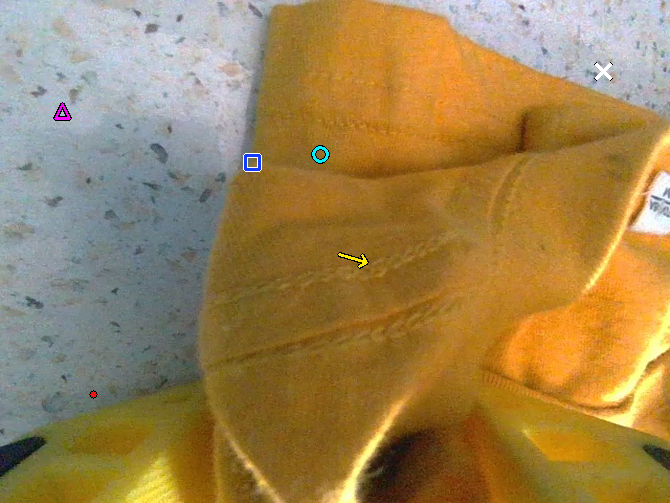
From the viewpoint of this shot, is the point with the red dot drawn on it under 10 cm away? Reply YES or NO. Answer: YES
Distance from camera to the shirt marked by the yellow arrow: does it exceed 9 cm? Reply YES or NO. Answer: NO
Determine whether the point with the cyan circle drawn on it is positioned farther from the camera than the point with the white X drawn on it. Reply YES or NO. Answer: NO
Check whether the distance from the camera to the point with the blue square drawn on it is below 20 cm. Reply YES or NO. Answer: YES
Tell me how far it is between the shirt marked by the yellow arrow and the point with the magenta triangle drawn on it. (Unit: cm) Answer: 5.9 cm
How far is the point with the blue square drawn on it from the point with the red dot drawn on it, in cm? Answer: 5.6 cm
